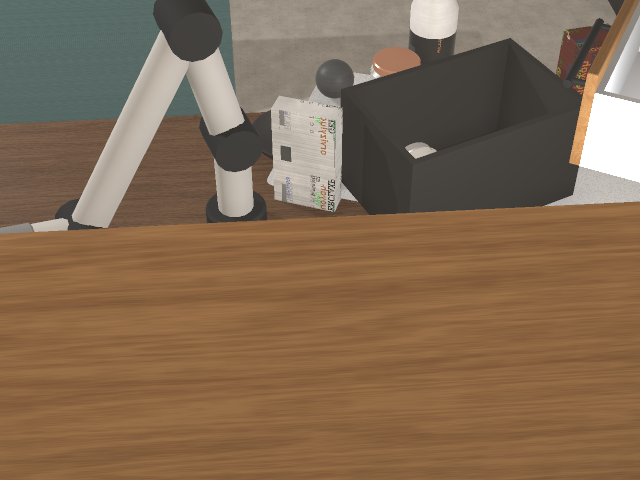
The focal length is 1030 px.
Distance of pixel <565, 102> from the lens?
Answer: 151cm
Tell me how far into the scene pixel <386, 186> sits, measured from the camera.
Answer: 147cm
How much depth separates pixel <226, 108> from the ball @ <334, 77>?
Answer: 36cm
Find the depth of the box @ <307, 153>.
Answer: 150cm
Check which of pixel <295, 15> and pixel <624, 21> is farther from the camera.
Answer: pixel <295, 15>
I'd like the distance from the camera to pixel <266, 133>.
Answer: 168cm
Say the depth of pixel <274, 141>.
Answer: 150cm
